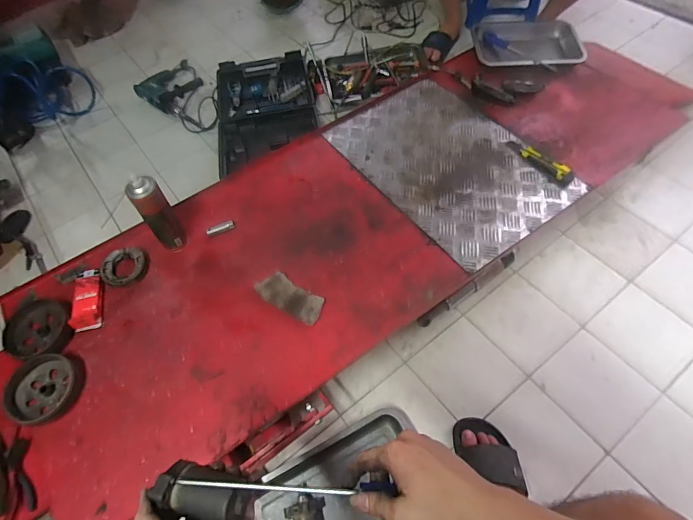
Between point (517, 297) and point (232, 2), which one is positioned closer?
point (517, 297)

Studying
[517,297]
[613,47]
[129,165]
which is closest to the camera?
[517,297]

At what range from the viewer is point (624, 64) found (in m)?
1.660

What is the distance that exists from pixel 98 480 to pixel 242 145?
1053mm

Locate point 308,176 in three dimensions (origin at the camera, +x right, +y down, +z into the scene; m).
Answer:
(-0.109, -0.229, 1.083)

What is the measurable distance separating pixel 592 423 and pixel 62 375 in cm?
114.5

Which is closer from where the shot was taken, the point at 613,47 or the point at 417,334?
the point at 417,334

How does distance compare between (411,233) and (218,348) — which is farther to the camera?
(411,233)

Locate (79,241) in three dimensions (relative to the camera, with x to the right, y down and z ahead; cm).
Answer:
(-88.0, -6.1, 123.9)

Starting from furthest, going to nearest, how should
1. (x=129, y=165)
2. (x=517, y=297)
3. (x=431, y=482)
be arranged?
(x=129, y=165)
(x=517, y=297)
(x=431, y=482)

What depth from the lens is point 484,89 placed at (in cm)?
121.6

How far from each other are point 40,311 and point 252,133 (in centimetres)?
92.7

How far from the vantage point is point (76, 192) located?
50.93 inches

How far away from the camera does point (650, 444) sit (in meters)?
0.888

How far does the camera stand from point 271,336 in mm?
798

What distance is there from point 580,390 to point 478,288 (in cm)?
31.9

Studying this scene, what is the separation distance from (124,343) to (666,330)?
1.293 metres

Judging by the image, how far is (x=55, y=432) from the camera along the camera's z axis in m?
0.715

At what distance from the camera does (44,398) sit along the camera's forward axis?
755mm

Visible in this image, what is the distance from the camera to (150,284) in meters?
0.896

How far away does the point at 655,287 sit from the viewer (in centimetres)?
109.7

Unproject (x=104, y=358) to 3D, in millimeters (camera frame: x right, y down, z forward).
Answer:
(-511, 207, 792)

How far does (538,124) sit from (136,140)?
1355 millimetres
